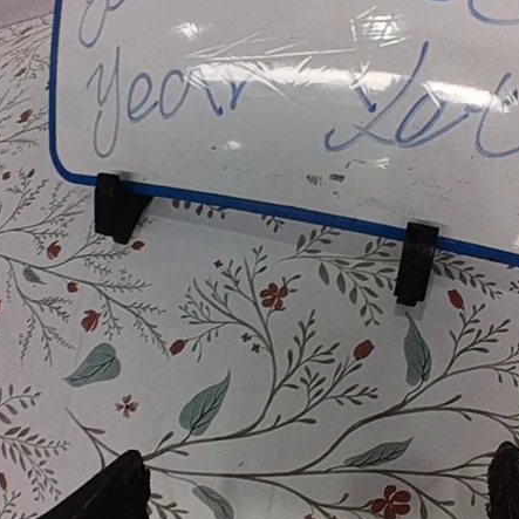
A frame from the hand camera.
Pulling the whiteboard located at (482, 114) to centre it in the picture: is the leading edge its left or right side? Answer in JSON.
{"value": "left"}

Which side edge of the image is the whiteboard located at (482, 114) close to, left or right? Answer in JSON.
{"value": "right"}

